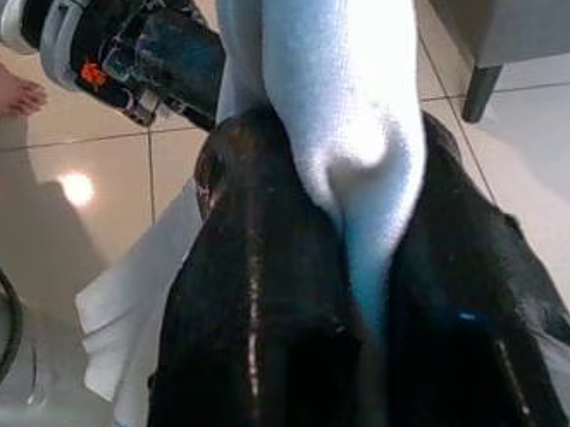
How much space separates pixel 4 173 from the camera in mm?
1109

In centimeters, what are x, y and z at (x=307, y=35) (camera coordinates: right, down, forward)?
(0.2, -1.7, 6.4)

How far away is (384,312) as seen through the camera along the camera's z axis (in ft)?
0.211

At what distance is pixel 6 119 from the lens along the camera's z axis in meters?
1.187

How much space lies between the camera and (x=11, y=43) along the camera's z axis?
0.341m

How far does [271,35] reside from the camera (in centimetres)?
6.7

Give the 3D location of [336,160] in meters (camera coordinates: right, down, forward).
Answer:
(0.005, -0.005, 0.064)

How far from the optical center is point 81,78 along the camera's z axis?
326 mm

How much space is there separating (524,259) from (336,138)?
0.021 m

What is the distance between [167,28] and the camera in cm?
30.0

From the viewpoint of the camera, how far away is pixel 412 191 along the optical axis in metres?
0.065

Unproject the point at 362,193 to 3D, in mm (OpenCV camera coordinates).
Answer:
(7, -2, 64)

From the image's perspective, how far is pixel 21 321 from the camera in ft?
1.267
